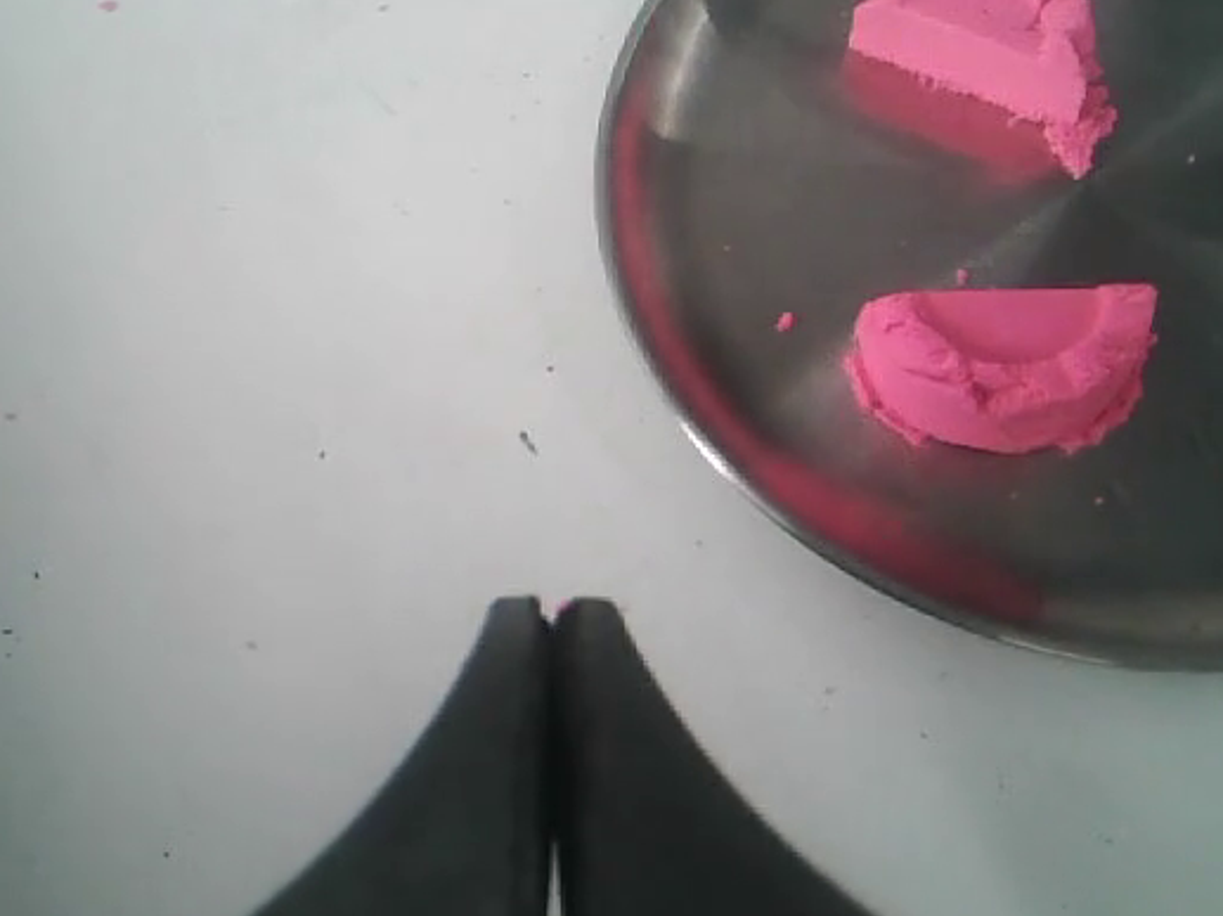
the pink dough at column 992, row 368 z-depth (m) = 0.27
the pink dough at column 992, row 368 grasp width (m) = 0.04
